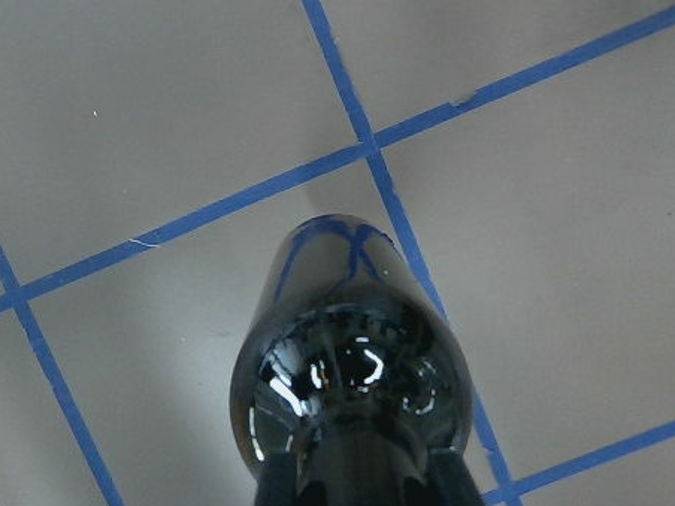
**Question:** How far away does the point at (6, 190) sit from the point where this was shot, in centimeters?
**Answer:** 42.2 centimeters

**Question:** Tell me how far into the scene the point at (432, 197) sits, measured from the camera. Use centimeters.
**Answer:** 42.3 centimeters

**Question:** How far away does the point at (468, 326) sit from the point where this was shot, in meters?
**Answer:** 0.436 meters

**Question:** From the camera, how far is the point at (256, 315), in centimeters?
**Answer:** 22.8 centimeters

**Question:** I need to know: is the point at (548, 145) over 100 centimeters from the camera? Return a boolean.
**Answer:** False

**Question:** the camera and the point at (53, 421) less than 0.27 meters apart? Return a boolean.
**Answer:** False

